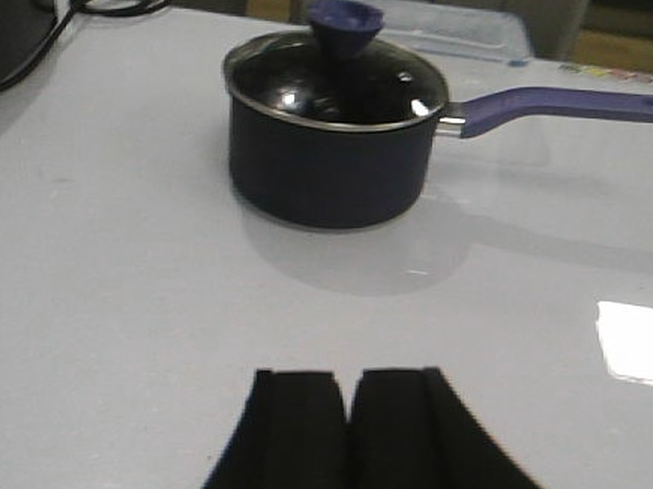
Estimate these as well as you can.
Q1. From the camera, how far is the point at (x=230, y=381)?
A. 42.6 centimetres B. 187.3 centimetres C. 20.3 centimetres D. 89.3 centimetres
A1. A.

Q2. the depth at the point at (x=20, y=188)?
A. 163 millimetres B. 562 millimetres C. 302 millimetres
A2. B.

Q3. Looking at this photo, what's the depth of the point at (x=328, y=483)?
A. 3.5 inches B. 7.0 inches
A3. A.

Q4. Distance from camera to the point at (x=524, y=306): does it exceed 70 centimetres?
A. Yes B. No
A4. B.

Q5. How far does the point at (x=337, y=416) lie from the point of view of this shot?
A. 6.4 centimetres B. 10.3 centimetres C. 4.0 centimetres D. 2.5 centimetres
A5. B.

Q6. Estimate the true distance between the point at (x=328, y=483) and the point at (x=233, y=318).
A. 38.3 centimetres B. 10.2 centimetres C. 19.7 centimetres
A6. A.

